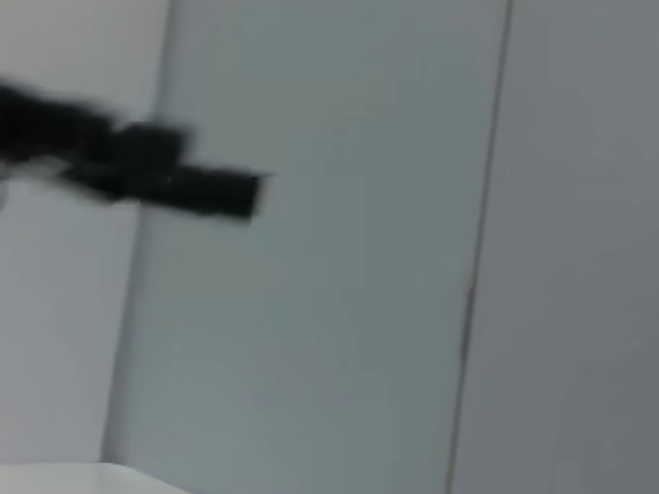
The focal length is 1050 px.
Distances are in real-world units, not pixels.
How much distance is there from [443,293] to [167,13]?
0.412m

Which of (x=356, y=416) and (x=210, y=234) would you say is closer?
(x=356, y=416)

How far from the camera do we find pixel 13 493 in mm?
783

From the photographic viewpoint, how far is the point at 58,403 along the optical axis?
90.3cm

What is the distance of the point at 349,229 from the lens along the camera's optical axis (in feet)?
2.496

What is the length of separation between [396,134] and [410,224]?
67 mm

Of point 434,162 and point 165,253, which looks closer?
point 434,162

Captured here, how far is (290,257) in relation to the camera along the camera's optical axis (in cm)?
80.3

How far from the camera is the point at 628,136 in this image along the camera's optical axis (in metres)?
0.611

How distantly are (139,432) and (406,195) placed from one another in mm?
350

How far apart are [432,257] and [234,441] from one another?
237 millimetres

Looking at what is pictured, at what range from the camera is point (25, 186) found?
33.97 inches

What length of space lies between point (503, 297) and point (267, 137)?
266 millimetres

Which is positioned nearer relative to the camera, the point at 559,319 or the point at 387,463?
the point at 559,319

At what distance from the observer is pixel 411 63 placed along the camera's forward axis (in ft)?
2.420

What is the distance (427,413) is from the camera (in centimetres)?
69.0

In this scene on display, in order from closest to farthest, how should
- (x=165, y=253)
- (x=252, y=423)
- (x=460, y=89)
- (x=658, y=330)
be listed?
(x=658, y=330), (x=460, y=89), (x=252, y=423), (x=165, y=253)

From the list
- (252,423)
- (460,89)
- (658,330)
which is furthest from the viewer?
(252,423)

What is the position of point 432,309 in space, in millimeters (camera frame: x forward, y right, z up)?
(698, 68, -41)

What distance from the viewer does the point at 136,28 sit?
92.2 centimetres

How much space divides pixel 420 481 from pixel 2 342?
1.252 feet

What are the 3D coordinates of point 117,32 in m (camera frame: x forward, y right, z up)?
(0.909, -0.185, 0.187)

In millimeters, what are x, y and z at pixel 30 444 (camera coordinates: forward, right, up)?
(889, -257, -170)
